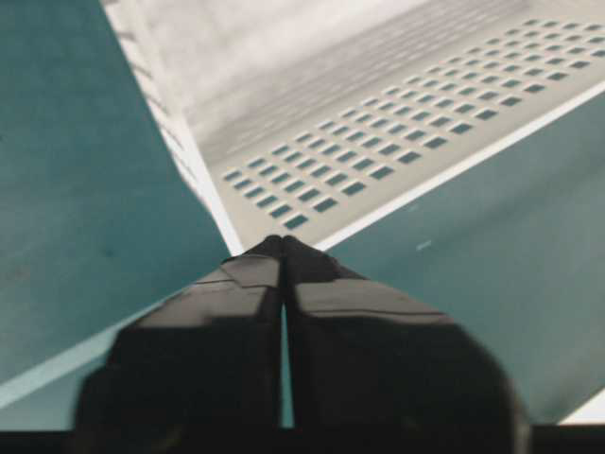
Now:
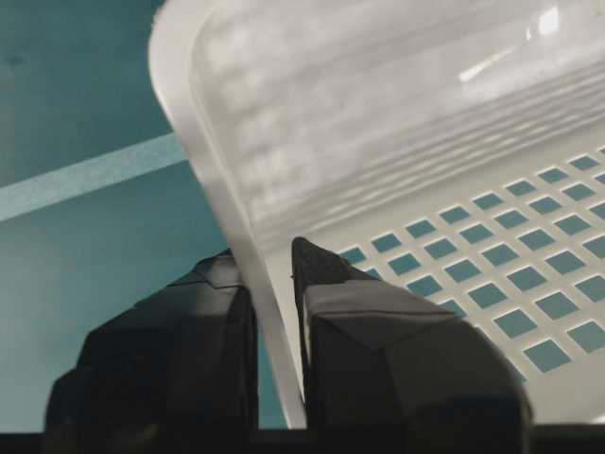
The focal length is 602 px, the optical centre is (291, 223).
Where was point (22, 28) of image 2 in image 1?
[131, 223]
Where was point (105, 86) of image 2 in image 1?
[179, 248]
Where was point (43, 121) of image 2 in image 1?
[143, 274]
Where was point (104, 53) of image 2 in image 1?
[177, 229]
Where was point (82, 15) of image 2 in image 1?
[164, 210]
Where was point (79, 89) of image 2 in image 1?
[164, 252]
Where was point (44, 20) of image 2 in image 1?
[144, 216]
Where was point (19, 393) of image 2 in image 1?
out of view
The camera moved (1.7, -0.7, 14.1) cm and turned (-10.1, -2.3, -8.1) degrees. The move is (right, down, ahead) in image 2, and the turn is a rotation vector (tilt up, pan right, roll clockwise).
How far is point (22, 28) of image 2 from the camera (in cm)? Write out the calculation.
In image 1: (131, 223)
Lens distortion: small
Corrected for the turn = (131, 223) rotated by (10.1, 2.3, 8.1) degrees = (163, 95)
Shift in x = 163 − 22 = 141 px
Pixels from centre = 163 − 291 = -128 px
Depth = (focal length × move right − pixels from centre × move ahead) / shift = (602 × 1.7 − (-128) × 14.1) / 141 = (1023.4 − (-1804.8)) / 141 = 2828.2 / 141 = 20.1 cm
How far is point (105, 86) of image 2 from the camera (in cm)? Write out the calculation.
In image 1: (179, 248)
Lens distortion: small
Corrected for the turn = (179, 248) rotated by (10.1, 2.3, 8.1) degrees = (208, 127)
Shift in x = 208 − 105 = 103 px
Pixels from centre = 208 − 291 = -83 px
Depth = (focal length × move right − pixels from centre × move ahead) / shift = (602 × 1.7 − (-83) × 14.1) / 103 = (1023.4 − (-1170.3)) / 103 = 2193.7 / 103 = 21.3 cm
